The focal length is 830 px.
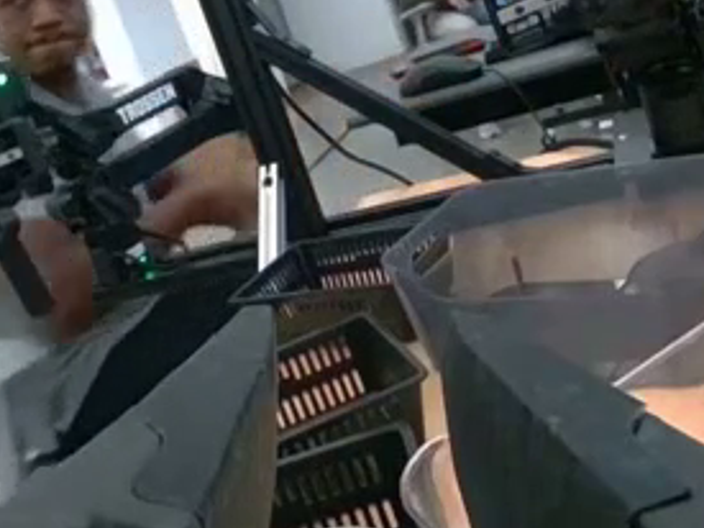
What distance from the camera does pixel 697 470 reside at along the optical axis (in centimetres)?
6.8

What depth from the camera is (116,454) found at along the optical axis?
0.068m

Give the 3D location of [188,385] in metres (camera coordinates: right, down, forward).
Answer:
(-0.016, 0.012, 0.081)

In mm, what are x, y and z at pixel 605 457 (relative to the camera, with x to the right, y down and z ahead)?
(20, 15, 69)

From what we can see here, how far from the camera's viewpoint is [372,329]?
54.2 centimetres

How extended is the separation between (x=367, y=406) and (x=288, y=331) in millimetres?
209

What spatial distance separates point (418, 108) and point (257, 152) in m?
0.350

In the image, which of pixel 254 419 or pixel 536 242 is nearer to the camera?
pixel 254 419

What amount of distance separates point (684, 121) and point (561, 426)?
694 mm

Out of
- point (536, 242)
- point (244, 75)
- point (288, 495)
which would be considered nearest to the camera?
point (288, 495)

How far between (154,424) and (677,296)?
1.533ft

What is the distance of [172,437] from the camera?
71 millimetres

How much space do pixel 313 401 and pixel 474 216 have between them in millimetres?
213

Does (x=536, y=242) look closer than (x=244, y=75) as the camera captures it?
Yes

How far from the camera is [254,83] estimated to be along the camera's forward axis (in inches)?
32.05

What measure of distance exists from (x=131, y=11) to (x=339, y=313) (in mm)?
4435

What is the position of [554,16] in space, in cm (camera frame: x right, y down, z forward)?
(14.4, -17.8, 59.5)

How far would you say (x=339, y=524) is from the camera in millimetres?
421

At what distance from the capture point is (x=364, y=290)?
62.1 cm

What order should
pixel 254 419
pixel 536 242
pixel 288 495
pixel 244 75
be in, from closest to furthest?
pixel 254 419 < pixel 288 495 < pixel 536 242 < pixel 244 75

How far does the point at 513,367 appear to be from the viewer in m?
0.087

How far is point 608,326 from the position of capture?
19.98 inches
